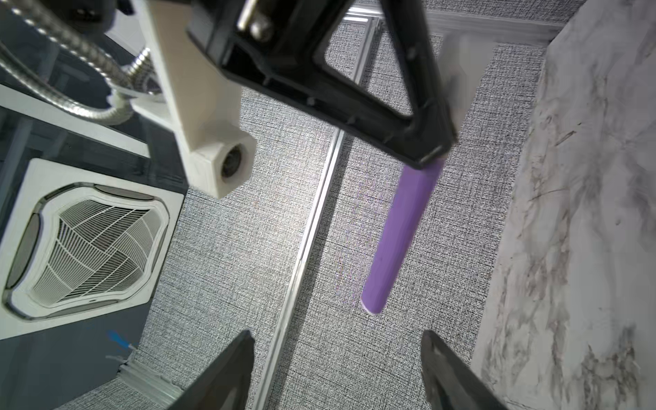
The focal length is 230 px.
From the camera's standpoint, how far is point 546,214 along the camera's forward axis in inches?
15.10

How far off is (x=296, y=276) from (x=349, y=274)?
15.6 centimetres

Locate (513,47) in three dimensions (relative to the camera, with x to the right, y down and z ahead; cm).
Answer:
(51.6, -41.1, 63.8)

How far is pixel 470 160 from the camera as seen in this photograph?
0.62 metres

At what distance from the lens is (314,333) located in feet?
2.16

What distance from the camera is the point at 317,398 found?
0.63 metres

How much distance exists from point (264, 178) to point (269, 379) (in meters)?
0.55

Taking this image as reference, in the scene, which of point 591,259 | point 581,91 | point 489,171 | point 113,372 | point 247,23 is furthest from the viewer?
point 113,372

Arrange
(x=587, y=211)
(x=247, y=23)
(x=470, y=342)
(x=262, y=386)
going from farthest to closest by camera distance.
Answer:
(x=262, y=386) → (x=470, y=342) → (x=587, y=211) → (x=247, y=23)

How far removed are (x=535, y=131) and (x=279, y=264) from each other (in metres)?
0.71

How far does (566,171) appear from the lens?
36.6 centimetres

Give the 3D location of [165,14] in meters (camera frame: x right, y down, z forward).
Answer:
(-0.054, -0.060, 0.080)

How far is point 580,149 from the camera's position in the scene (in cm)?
35.0

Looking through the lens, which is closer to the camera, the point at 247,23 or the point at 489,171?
the point at 247,23

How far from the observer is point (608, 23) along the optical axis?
1.194 ft

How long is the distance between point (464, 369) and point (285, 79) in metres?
0.10

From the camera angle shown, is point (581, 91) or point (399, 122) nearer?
point (399, 122)

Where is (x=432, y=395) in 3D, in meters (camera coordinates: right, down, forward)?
(0.039, 0.067, 0.085)

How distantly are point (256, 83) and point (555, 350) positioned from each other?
449 mm

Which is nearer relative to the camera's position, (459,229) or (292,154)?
(459,229)

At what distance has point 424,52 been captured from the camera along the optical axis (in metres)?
0.07

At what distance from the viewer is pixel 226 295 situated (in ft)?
2.40
